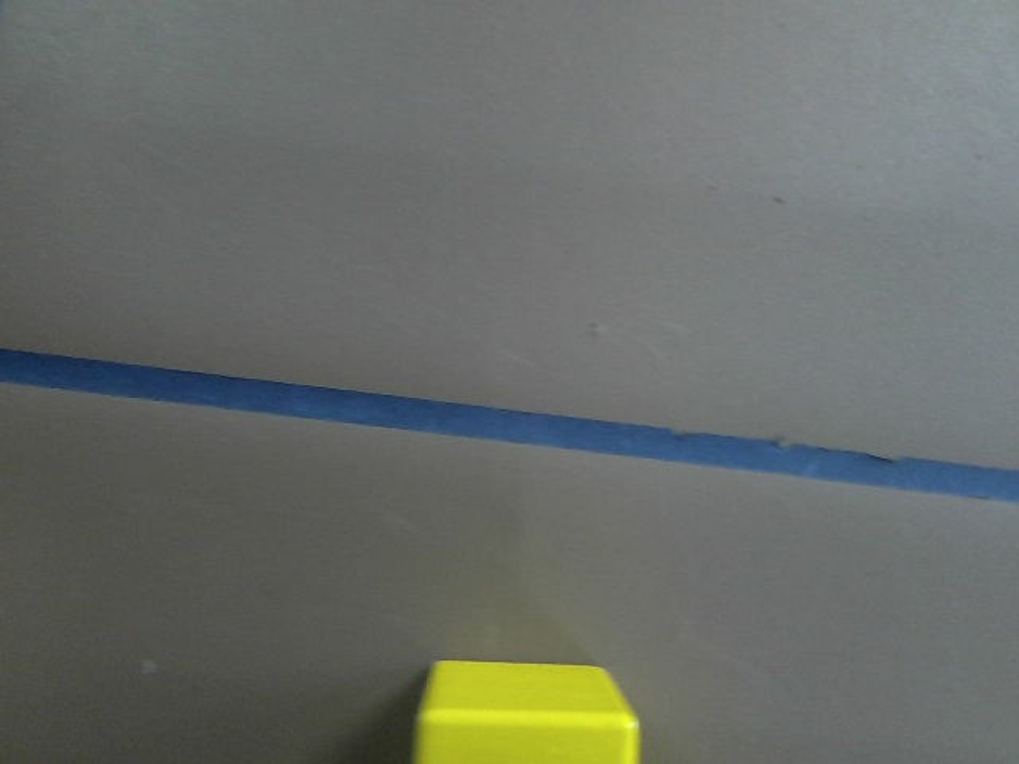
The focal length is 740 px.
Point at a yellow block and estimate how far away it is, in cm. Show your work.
Location: (486, 712)
Edge pixels: (419, 712), (632, 712)
Apparent size = 632 - 419 = 213 px
Real size ~ 5.0 cm
Depth = focal length * real size / apparent size = 740 * 5.0 / 213 = 17.4 cm
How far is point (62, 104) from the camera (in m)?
0.23
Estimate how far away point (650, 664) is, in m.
0.22
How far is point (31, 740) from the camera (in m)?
0.21
